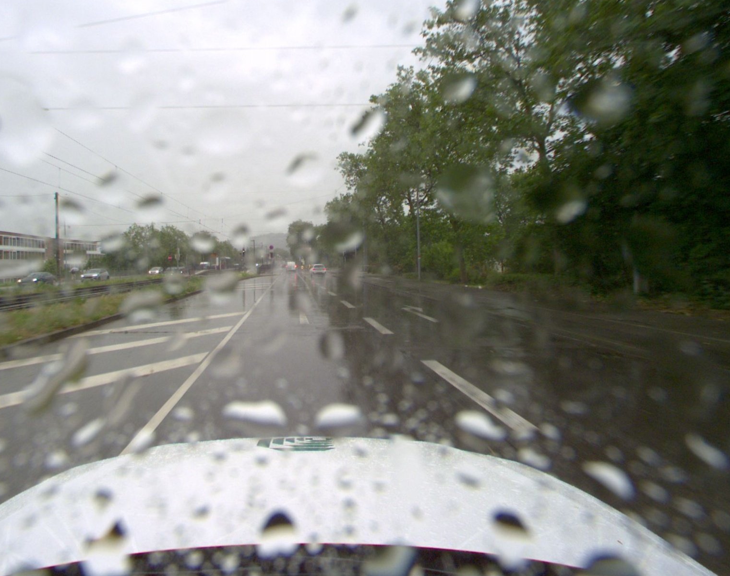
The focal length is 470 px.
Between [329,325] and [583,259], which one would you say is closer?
[329,325]

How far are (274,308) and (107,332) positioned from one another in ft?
181

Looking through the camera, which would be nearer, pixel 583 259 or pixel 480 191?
pixel 583 259

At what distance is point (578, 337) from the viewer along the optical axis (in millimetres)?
10172

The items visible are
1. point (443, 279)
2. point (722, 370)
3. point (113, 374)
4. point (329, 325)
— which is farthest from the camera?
point (443, 279)

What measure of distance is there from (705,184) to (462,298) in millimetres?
7965

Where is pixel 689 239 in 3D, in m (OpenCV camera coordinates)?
(7.64, -1.21, 12.69)

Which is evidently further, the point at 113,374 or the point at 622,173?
the point at 622,173

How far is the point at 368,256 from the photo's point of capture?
6610 cm

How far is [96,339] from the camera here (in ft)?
35.0

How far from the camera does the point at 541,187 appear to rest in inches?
624

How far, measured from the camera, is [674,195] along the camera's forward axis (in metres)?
12.5

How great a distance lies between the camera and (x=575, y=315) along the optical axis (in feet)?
40.5

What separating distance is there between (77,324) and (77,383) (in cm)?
513

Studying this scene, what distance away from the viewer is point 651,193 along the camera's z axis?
13.3 metres

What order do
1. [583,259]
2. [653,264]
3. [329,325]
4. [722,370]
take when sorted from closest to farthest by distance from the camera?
[722,370], [329,325], [653,264], [583,259]

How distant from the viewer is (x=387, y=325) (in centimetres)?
1187

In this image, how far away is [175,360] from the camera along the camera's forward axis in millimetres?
7055

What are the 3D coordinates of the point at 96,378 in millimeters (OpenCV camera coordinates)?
(-3652, 1213, 5863)

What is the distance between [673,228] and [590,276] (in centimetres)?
582

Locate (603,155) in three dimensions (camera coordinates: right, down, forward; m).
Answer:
(6.32, -3.62, 13.78)

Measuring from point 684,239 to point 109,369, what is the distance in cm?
1306

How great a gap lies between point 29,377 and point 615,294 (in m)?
15.4
